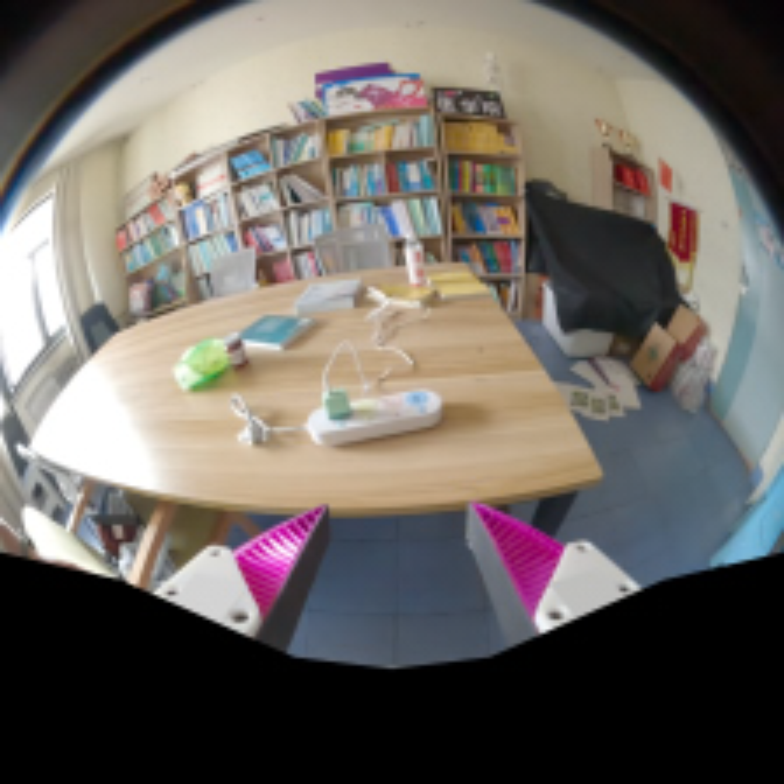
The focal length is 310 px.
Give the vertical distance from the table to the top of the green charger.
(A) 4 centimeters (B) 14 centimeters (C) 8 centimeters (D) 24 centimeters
C

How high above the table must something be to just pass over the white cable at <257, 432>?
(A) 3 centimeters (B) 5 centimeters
A

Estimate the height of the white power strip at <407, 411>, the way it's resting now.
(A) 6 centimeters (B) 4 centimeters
B

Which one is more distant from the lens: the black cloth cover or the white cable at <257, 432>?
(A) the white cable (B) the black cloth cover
B

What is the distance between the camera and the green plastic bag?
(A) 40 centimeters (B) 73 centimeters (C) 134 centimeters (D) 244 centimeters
B

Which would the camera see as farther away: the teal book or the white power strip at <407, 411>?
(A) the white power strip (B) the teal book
B

